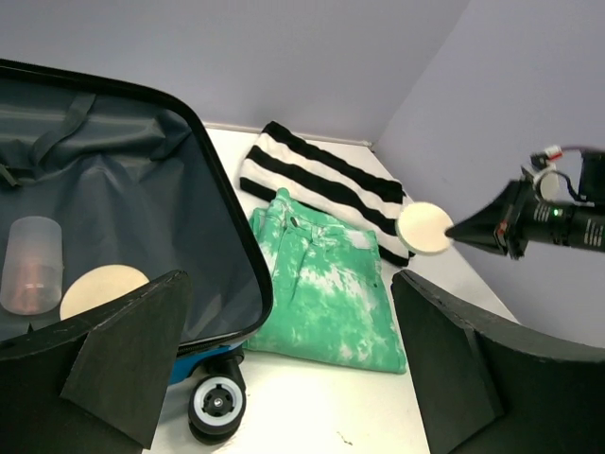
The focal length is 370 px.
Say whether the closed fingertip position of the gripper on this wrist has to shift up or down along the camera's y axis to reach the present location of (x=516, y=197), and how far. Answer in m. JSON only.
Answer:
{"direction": "up", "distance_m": 0.063}

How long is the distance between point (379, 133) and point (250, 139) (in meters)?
0.45

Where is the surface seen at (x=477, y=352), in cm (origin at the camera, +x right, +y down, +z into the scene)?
(3.7, 2.6, 7.8)

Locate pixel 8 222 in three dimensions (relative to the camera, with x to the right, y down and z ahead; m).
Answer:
(-0.340, -0.011, 0.418)

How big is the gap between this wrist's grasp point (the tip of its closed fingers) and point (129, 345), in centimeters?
6.7

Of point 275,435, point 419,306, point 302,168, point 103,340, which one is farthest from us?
point 302,168

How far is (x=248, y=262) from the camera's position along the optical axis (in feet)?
1.38

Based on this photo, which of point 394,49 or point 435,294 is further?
point 394,49

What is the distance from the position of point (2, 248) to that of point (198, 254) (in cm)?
20.7

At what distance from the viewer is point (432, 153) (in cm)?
97.6

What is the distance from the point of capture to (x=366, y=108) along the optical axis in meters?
0.99

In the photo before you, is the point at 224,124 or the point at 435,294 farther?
the point at 224,124

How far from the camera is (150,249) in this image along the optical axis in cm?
47.9

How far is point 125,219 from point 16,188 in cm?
12.9

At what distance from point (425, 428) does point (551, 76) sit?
2.845 ft

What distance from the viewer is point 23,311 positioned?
0.36m

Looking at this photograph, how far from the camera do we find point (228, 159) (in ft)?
2.37

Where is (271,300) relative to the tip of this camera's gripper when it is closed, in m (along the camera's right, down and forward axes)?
(-0.029, 0.054, 0.235)

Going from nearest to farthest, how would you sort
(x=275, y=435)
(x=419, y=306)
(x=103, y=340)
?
(x=103, y=340) → (x=419, y=306) → (x=275, y=435)

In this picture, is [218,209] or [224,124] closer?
[218,209]

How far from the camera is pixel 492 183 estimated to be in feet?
2.80

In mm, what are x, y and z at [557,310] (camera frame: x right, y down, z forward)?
(528, 164, 766)

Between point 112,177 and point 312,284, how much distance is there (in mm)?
320

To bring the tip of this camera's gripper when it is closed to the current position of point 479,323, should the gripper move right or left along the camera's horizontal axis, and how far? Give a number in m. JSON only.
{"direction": "right", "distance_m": 0.048}

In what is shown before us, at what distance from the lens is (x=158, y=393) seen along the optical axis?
0.392 ft

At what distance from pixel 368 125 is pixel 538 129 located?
1.398 ft

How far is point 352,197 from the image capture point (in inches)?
30.05
